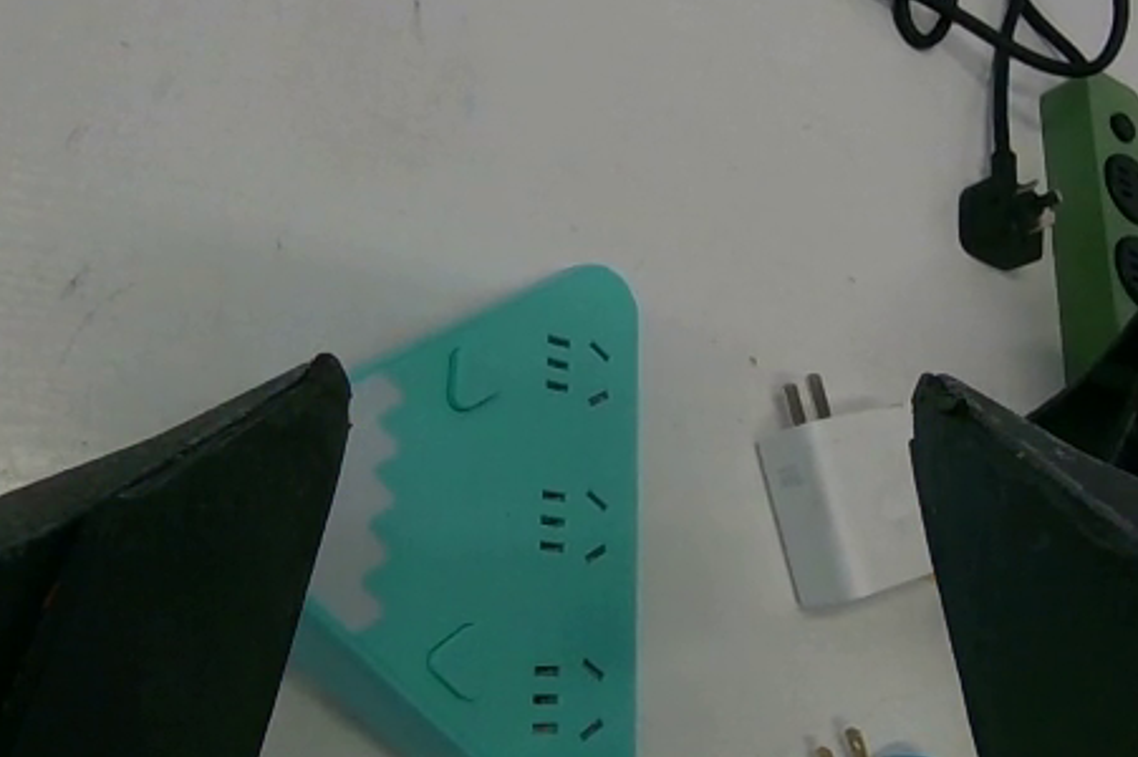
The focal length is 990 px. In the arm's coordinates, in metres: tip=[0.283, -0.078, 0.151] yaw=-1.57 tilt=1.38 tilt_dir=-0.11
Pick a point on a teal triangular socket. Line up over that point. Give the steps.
Teal triangular socket: at (470, 614)
Going straight down, the gripper lands at: (414, 513)
Offset right in the picture ≈ 0.017 m
Offset up in the picture ≈ -0.020 m
Picture right, in the arm's axes = (cos(yaw), sin(yaw)) = (cos(-1.57), sin(-1.57)) = (0.001, -1.000)
Picture up, in the arm's axes = (-sin(yaw), cos(yaw)) = (1.000, 0.001)
Move = offset right · picture right + offset up · picture up = 0.017 · (0.001, -1.000) + (-0.020) · (1.000, 0.001) = (-0.020, -0.017) m
New position = tip + move = (0.283, -0.078) + (-0.020, -0.017) = (0.263, -0.095) m
Distance to move = √((-0.020)² + (-0.017)²) = 0.026 m
Lined up to begin with (within 0.02 m)? 0.026 ≥ 0.02, so no
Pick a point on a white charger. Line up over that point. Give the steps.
White charger: at (838, 475)
Going straight down, the gripper lands at: (414, 513)
Offset right in the picture ≈ 0.135 m
Offset up in the picture ≈ 0.032 m
Picture right, in the arm's axes = (cos(yaw), sin(yaw)) = (cos(-1.57), sin(-1.57)) = (0.001, -1.000)
Picture up, in the arm's axes = (-sin(yaw), cos(yaw)) = (1.000, 0.001)
Move = offset right · picture right + offset up · picture up = 0.135 · (0.001, -1.000) + 0.032 · (1.000, 0.001) = (0.032, -0.135) m
New position = tip + move = (0.283, -0.078) + (0.032, -0.135) = (0.315, -0.213) m
Distance to move = √(0.032² + (-0.135)²) = 0.139 m
Lined up to begin with (within 0.02 m)? 0.139 ≥ 0.02, so no
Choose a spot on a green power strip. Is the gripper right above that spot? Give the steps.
Green power strip: at (1108, 248)
Going straight down, the gripper lands at: (414, 513)
Offset right in the picture ≈ 0.300 m
Offset up in the picture ≈ 0.160 m
Picture right, in the arm's axes = (cos(yaw), sin(yaw)) = (cos(-1.57), sin(-1.57)) = (0.001, -1.000)
Picture up, in the arm's axes = (-sin(yaw), cos(yaw)) = (1.000, 0.001)
Move = offset right · picture right + offset up · picture up = 0.300 · (0.001, -1.000) + 0.160 · (1.000, 0.001) = (0.160, -0.300) m
New position = tip + move = (0.283, -0.078) + (0.160, -0.300) = (0.443, -0.378) m
Distance to move = √(0.160² + (-0.300)²) = 0.340 m
Lined up (within 0.02 m)? 0.340 ≥ 0.02, so no
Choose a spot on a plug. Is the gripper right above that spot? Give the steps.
Plug: at (1008, 218)
Going straight down, the gripper lands at: (414, 513)
Offset right in the picture ≈ 0.243 m
Offset up in the picture ≈ 0.162 m
Picture right, in the arm's axes = (cos(yaw), sin(yaw)) = (cos(-1.57), sin(-1.57)) = (0.001, -1.000)
Picture up, in the arm's axes = (-sin(yaw), cos(yaw)) = (1.000, 0.001)
Move = offset right · picture right + offset up · picture up = 0.243 · (0.001, -1.000) + 0.162 · (1.000, 0.001) = (0.162, -0.243) m
New position = tip + move = (0.283, -0.078) + (0.162, -0.243) = (0.445, -0.321) m
Distance to move = √(0.162² + (-0.243)²) = 0.292 m
Lined up (within 0.02 m)? 0.292 ≥ 0.02, so no
